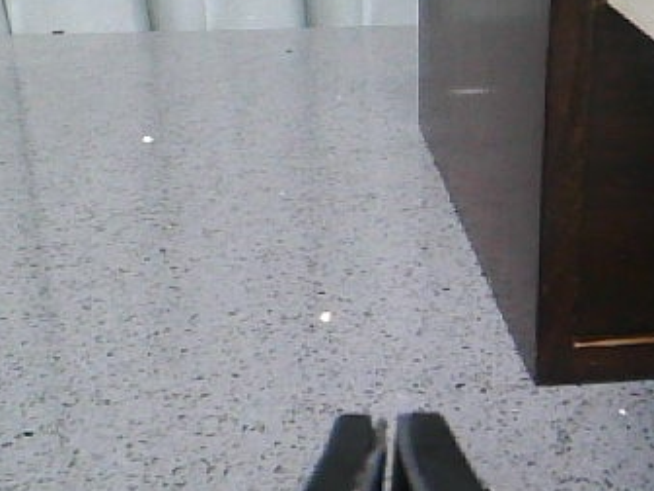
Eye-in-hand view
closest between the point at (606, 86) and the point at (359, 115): The point at (606, 86)
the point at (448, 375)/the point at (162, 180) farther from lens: The point at (162, 180)
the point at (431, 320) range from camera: 33.4 centimetres
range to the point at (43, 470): 27.1 centimetres
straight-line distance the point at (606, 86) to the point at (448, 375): 10.3 centimetres
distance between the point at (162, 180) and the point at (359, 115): 13.6 centimetres
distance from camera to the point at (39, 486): 26.5 centimetres
